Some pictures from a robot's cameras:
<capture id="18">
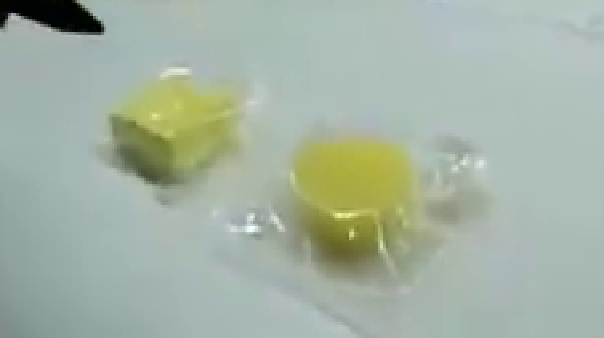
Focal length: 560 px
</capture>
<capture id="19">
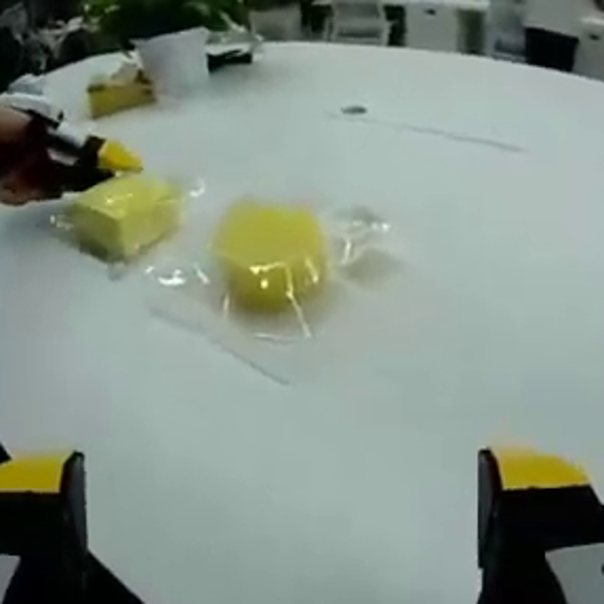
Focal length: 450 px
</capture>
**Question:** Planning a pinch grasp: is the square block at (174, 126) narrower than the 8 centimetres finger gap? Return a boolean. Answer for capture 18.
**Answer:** False

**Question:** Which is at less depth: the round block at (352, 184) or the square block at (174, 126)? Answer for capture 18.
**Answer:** The round block

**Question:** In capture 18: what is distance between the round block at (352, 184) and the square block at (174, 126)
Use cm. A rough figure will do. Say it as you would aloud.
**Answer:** Fifteen centimetres

